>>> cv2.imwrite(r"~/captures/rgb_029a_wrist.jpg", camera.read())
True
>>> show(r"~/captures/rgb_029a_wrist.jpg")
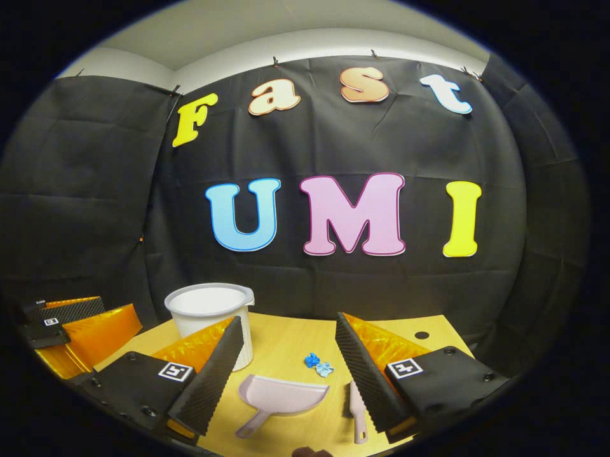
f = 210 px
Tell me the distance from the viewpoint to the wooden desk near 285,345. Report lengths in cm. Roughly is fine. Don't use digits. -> fifty-six centimetres
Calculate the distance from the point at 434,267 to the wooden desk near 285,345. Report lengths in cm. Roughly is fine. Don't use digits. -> sixty-one centimetres
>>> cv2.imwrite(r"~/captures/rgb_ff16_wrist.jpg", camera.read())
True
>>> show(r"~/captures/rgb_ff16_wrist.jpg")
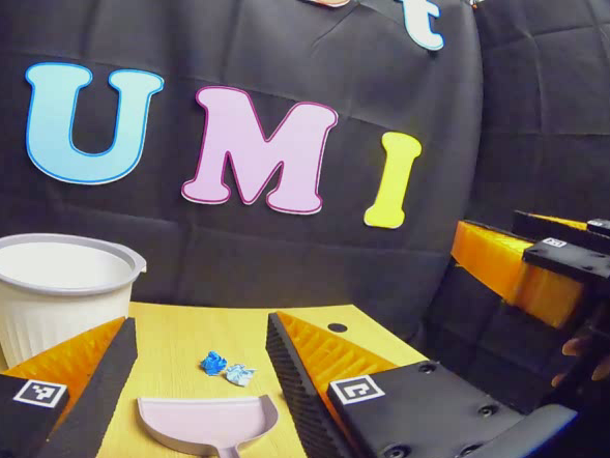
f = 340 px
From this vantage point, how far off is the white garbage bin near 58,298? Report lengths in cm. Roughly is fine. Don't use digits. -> twenty-seven centimetres
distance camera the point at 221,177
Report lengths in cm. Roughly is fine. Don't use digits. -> seventy-two centimetres
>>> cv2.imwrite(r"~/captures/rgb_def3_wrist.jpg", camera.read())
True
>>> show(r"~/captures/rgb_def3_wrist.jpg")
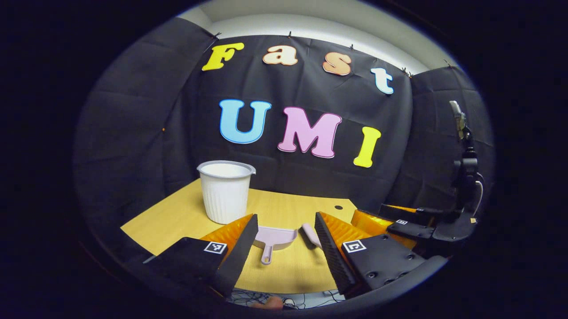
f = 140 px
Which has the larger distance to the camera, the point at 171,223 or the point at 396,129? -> the point at 396,129
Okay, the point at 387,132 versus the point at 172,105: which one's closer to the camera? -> the point at 172,105
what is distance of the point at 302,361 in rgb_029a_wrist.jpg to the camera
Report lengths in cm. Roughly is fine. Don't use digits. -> forty-seven centimetres
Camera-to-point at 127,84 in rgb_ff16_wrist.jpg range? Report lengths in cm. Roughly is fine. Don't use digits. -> fifty-six centimetres
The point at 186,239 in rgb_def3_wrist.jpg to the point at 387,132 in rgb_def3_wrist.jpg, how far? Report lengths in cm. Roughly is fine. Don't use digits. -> one hundred fifteen centimetres
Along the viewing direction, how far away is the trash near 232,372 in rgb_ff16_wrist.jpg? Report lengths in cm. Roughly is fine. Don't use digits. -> fifty-two centimetres
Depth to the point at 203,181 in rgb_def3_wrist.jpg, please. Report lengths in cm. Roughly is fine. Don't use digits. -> forty-four centimetres
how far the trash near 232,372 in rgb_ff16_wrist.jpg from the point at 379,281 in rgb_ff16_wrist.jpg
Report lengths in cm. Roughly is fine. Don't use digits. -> sixty-five centimetres
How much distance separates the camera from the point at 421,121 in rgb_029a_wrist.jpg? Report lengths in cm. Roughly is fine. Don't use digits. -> sixty centimetres
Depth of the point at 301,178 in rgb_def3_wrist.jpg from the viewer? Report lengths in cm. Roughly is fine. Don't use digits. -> eighty-six centimetres
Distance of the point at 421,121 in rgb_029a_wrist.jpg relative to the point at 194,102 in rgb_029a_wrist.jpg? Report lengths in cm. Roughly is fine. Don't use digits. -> one hundred twenty-two centimetres
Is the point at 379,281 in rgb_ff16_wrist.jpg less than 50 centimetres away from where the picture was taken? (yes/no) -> no
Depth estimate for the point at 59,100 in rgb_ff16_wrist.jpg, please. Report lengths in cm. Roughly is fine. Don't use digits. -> fifty centimetres
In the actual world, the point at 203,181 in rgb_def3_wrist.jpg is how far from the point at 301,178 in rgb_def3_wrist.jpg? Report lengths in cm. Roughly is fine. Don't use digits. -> fifty-seven centimetres
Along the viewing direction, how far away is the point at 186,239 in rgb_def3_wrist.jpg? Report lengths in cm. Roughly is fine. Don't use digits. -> seven centimetres
